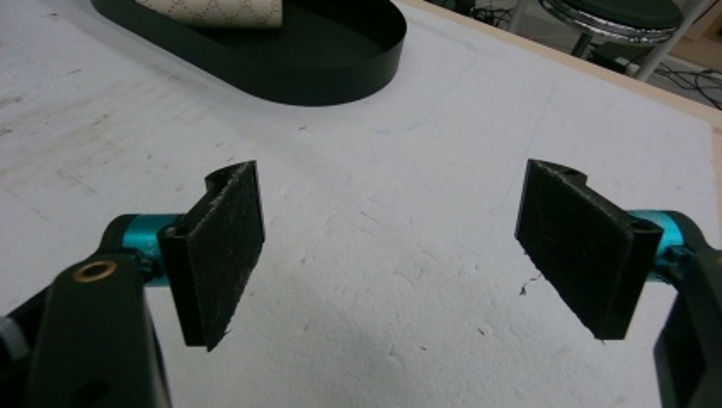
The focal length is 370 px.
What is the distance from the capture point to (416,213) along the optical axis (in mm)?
206

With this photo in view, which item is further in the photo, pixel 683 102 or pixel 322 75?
pixel 683 102

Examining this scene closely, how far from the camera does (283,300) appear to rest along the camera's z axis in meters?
0.165

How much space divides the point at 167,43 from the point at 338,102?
5.35 inches

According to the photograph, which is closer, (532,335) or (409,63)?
(532,335)

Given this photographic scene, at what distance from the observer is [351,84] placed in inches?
9.88

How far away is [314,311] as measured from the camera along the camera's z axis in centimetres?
16.3

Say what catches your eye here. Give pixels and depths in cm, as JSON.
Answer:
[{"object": "tray", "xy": [341, 72], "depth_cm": 24.0}]

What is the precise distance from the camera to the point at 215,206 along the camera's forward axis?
84 millimetres

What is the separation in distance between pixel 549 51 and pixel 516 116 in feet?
0.538

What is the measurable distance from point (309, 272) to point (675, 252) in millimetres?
135

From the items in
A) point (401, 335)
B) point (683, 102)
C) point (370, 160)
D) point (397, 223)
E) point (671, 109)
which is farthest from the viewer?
point (683, 102)

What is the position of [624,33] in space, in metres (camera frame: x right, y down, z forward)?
(0.570, -0.369, 0.793)

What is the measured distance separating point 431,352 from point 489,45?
0.991 feet

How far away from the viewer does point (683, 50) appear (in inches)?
74.61

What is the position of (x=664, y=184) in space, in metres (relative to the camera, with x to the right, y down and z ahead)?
(0.206, -0.013, 0.248)

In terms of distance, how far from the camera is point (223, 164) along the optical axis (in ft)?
0.697

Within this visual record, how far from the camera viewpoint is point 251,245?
10.6 centimetres
